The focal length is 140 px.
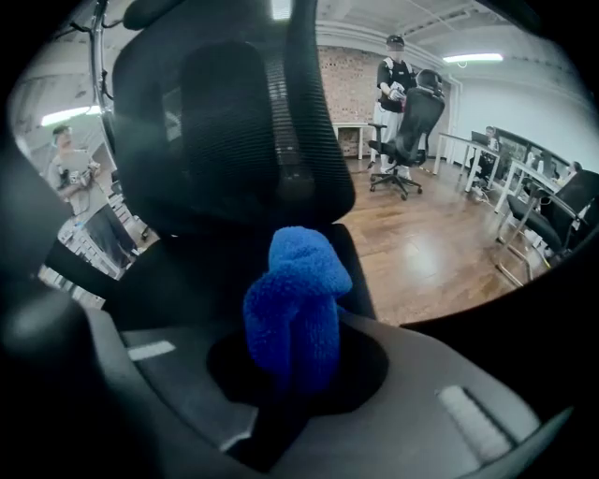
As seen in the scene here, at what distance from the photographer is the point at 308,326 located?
0.198 ft

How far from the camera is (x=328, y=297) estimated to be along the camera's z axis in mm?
64

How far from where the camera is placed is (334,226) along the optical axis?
23.1 centimetres

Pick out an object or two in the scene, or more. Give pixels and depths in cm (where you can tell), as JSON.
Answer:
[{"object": "backrest", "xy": [234, 123], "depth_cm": 12.0}, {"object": "standing person", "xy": [398, 123]}, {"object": "cloth", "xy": [294, 314]}]

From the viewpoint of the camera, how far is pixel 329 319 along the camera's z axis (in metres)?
0.062

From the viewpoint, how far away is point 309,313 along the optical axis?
61 millimetres

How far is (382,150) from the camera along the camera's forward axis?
3.830 ft

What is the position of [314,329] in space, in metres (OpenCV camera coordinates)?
(0.006, 0.043, 0.060)

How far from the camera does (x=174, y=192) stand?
183 mm

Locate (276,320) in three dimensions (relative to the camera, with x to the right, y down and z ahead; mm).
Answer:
(-11, 37, 58)

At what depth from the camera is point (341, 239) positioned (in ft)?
0.693

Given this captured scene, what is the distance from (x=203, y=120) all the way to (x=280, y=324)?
0.212 m
